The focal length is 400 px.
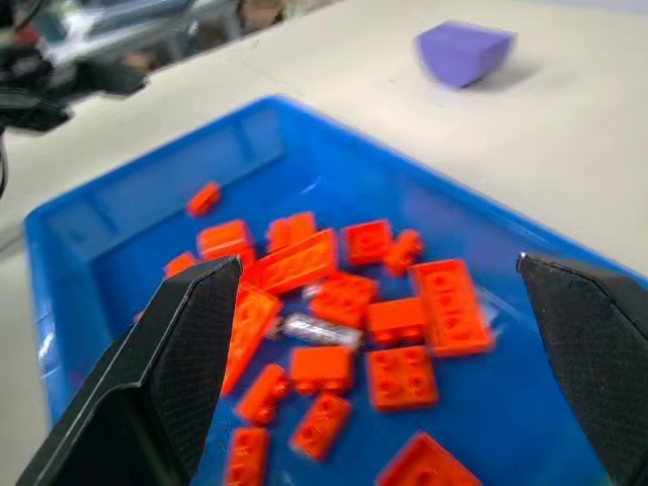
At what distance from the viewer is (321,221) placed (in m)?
0.303

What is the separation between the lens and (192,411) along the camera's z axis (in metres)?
0.069

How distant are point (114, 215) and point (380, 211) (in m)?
0.214

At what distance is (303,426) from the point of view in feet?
0.607

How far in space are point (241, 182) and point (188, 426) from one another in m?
0.317

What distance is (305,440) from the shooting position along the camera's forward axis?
0.592 feet

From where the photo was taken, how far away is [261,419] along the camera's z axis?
0.194m

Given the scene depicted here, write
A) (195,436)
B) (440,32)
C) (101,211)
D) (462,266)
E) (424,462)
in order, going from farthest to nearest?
1. (440,32)
2. (101,211)
3. (462,266)
4. (424,462)
5. (195,436)

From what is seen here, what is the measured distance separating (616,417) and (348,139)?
0.761 ft

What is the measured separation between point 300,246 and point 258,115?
15.5 centimetres

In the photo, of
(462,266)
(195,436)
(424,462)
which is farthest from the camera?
(462,266)

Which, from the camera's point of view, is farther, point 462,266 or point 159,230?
point 159,230

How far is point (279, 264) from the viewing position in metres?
0.260

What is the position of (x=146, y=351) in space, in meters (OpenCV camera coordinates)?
(-0.026, 0.017, 0.061)

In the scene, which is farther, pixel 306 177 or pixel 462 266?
pixel 306 177

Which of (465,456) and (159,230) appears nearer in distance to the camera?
(465,456)

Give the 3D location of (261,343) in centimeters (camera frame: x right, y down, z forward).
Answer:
(-3.3, 5.7, 22.9)

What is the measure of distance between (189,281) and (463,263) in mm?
182

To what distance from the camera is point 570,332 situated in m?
0.080

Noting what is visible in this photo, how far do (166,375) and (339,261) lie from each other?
0.209 meters

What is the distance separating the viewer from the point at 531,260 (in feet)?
0.320

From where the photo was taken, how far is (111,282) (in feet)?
0.999

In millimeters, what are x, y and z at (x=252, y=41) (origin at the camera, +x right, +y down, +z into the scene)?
(-122, -369, 723)
